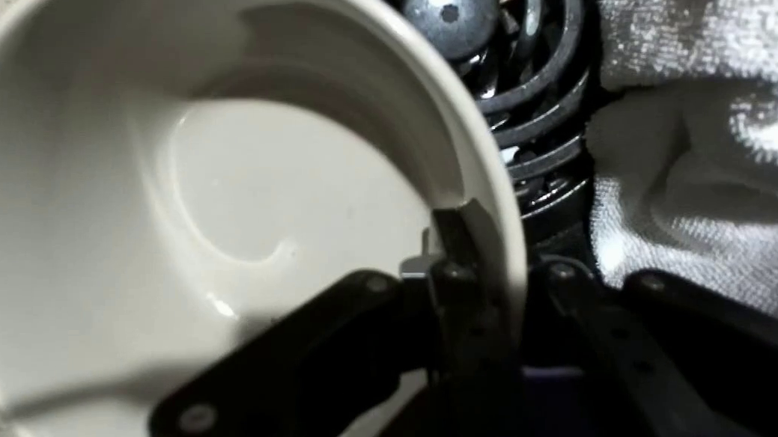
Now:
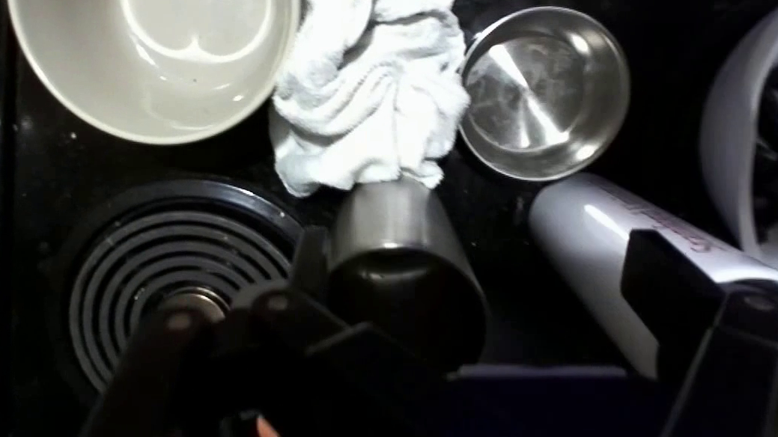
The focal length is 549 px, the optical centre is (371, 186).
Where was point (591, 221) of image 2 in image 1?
out of view
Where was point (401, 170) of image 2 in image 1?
out of view
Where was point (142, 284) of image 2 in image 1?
out of view
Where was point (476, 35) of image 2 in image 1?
out of view
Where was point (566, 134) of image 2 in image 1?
out of view
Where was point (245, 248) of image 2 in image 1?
out of view
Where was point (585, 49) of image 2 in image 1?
out of view
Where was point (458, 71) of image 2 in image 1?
out of view
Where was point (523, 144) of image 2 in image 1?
out of view
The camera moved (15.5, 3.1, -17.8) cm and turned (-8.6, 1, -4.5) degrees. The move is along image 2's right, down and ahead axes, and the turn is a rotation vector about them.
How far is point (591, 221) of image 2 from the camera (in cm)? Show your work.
In image 1: out of view, so can't triangulate
Depth ~ 32.6 cm
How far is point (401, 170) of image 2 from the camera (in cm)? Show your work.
In image 1: out of view, so can't triangulate
Depth ~ 33.4 cm
